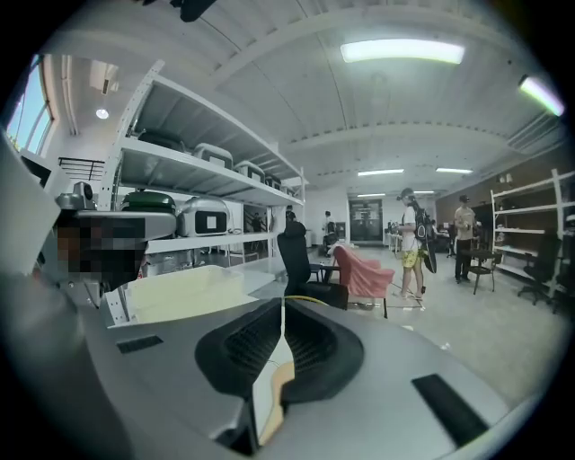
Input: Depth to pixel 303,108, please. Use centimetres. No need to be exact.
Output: Roughly 161 centimetres.
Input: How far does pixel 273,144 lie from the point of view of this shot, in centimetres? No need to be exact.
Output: It's roughly 218 centimetres from the lens.
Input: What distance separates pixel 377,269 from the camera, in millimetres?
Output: I'd say 1300 millimetres.
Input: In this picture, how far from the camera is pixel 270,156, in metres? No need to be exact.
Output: Looks like 1.32 metres.
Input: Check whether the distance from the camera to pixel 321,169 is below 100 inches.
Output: no
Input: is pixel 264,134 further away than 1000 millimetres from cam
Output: yes
